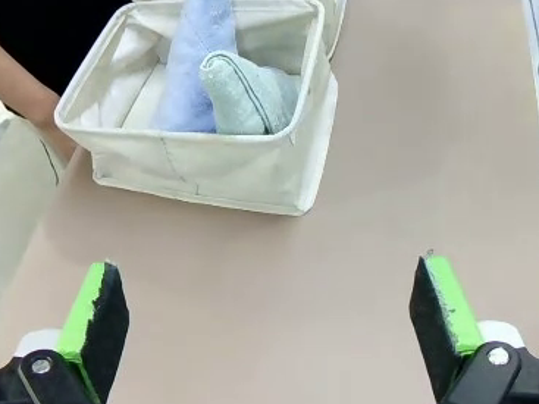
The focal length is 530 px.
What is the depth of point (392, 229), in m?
0.559
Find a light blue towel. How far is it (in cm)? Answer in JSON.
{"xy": [206, 24], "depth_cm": 57.7}
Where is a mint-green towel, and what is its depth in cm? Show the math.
Position in the image: (254, 97)
Edges: (249, 60), (249, 134)
Size in pixels = 134 - 60 = 74 px
Actual size ≈ 7.1 cm
Depth = focal length · actual size / size in pixels = 530 · 7.1 / 74 = 50.9 cm
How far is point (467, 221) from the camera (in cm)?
54.9
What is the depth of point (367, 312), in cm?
50.6
